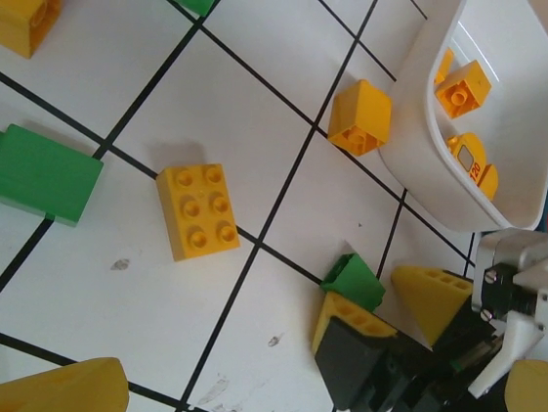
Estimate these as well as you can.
Would the four-stud yellow brick seen at (198, 210) survive a crop that discards everything to the left of the gripper? Return JSON.
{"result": "no"}

Seen by the camera, which item is not farther left, the four-stud yellow brick seen at (198, 210) or the yellow cube seen at (359, 117)? Return JSON.
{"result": "the yellow cube"}

If they were matching objects, which would take up fewer pixels in this wrist-camera shot, the yellow cube seen at (359, 117) or the flat green brick seen at (43, 174)? Return JSON.
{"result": "the yellow cube"}

Suppose a radar at the camera lens pinged once. Would the echo off the yellow cube seen at (359, 117) arrive after the echo off the flat green brick seen at (43, 174)? Return JSON.
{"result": "yes"}

Would the yellow cube seen at (359, 117) have to shift left in the image to move horizontally toward the flat green brick seen at (43, 174)? Return JSON.
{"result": "yes"}

Would the flat green brick seen at (43, 174) sit on the right once the photo is rotated through 180 degrees? Return JSON.
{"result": "yes"}

